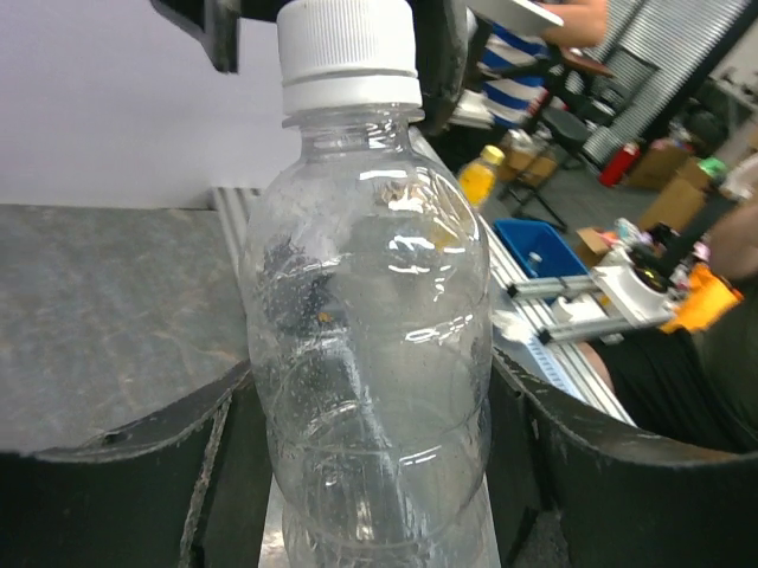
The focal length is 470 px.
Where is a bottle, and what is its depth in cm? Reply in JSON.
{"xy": [367, 307], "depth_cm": 9.0}
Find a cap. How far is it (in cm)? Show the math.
Pixel: (346, 50)
Endpoints: (280, 58), (415, 50)
Apparent span = sqrt((415 - 280)**2 + (58 - 50)**2) = 135 px
Real span ~ 2.8 cm
Distance = focal length * real span / apparent span = 470 * 2.8 / 135 = 9.7 cm
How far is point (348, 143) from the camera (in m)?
0.097
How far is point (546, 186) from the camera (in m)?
3.342
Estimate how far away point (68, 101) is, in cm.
61.3
